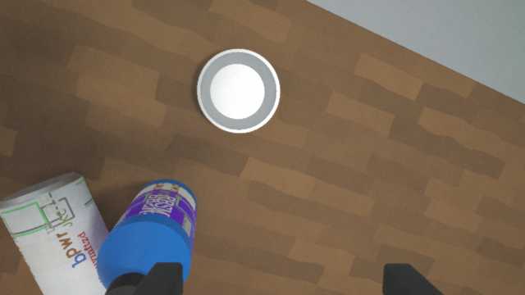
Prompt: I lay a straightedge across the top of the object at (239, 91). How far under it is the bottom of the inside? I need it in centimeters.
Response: 2

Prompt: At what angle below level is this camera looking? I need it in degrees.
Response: 76

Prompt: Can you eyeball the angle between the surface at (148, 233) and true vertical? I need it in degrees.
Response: 32

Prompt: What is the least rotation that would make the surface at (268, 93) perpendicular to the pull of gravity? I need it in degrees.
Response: 58

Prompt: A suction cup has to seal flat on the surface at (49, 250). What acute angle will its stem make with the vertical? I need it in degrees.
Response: 6

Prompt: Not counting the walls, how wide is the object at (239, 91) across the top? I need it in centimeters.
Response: 7

